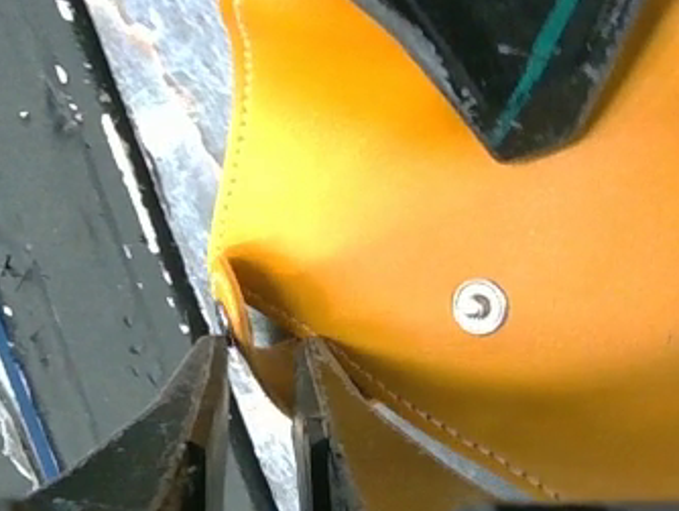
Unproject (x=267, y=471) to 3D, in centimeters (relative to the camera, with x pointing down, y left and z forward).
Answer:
(4.7, 1.6, 17.1)

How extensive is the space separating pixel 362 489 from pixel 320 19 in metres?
0.076

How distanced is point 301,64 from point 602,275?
59 mm

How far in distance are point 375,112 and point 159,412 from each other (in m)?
0.062

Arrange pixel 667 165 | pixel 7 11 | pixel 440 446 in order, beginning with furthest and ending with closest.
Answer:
pixel 7 11, pixel 440 446, pixel 667 165

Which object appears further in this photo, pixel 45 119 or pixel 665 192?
pixel 45 119

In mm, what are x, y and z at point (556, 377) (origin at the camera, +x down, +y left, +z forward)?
(20, -35, 133)

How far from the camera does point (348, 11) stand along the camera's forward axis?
0.122m

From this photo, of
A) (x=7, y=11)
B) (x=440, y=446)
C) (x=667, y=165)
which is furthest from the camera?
(x=7, y=11)

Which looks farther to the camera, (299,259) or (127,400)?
(127,400)

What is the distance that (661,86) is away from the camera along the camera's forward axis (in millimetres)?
113

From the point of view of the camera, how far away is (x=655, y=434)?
129 millimetres

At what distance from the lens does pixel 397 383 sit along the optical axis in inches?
5.67

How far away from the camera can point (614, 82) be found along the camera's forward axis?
0.114 metres

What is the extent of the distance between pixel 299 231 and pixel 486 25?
5.8 centimetres

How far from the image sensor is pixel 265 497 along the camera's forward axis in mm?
173

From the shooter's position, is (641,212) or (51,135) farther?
(51,135)

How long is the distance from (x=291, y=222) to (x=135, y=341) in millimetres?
57

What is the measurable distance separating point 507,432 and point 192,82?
0.296 ft

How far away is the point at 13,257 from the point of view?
0.194 metres

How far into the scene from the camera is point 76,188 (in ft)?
0.588

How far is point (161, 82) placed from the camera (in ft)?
0.536

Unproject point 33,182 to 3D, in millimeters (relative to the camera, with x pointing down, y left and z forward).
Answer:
(-18, 73, 185)
